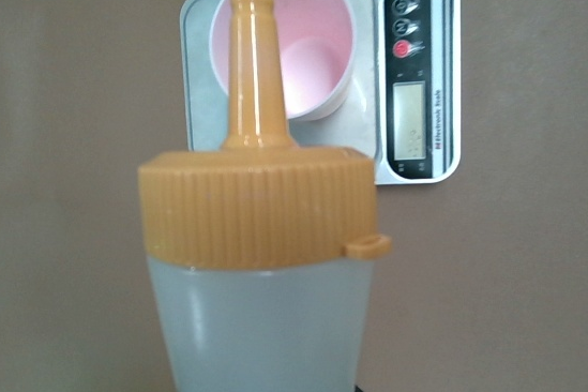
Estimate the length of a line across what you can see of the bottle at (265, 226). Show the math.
Physical size ≈ 4.5 cm
Edges: (146, 244), (375, 211)
Size in the image = √((375 - 146)² + (244 - 211)²) = 231 px
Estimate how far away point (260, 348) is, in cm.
7.8
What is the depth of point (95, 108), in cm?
36.5
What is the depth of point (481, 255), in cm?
31.8
